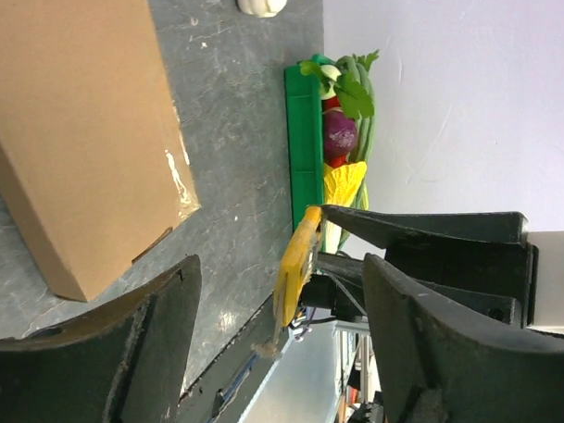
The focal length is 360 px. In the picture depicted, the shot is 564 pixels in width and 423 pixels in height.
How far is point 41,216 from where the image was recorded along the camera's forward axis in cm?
19.7

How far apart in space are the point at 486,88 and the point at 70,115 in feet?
2.68

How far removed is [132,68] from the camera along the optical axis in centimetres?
24.7

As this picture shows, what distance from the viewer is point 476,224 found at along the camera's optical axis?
22.2 cm

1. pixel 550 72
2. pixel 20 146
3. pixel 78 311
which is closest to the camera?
pixel 20 146

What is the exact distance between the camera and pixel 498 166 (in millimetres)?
800

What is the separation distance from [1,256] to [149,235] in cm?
8.9

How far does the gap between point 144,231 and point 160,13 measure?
0.20 metres

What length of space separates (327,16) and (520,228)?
0.77 meters

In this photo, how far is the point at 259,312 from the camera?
1.776ft

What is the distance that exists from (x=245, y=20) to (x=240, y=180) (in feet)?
0.68

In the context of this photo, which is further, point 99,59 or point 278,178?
point 278,178

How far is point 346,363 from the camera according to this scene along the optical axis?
45.92 inches

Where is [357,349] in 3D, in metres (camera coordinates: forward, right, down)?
(1.283, 0.270, 0.491)

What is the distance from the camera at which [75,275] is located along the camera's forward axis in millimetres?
216

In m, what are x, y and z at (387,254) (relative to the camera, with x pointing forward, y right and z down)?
(0.270, 0.079, 0.032)

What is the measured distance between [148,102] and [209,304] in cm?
24.1

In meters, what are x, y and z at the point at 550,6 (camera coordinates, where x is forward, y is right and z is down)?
(0.695, 0.522, -0.398)

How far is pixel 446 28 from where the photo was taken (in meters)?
0.76

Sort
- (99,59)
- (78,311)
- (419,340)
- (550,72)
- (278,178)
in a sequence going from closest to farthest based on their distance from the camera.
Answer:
(419,340) → (99,59) → (78,311) → (278,178) → (550,72)

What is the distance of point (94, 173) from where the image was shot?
0.23 metres

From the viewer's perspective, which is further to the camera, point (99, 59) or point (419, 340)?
point (99, 59)

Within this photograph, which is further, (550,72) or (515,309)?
(550,72)
